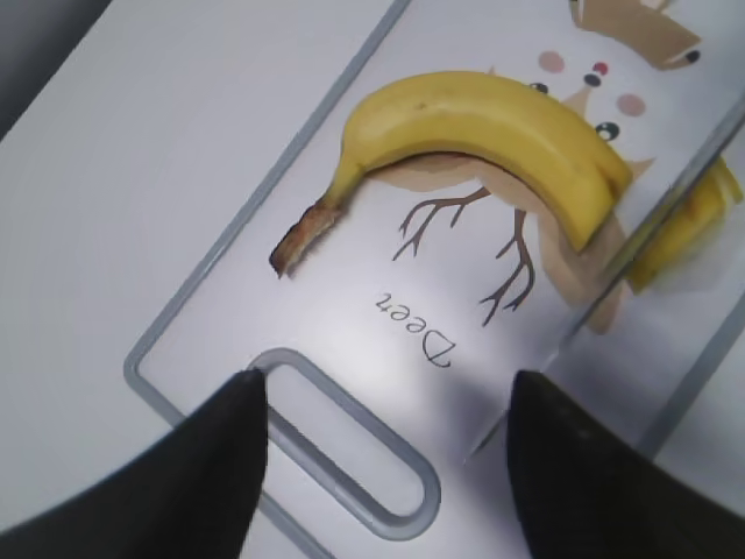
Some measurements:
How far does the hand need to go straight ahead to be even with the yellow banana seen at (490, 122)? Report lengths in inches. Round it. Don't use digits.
Six inches
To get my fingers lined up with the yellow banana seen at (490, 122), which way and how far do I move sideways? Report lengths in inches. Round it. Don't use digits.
Two inches to the right
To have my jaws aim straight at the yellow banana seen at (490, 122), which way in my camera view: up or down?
Up
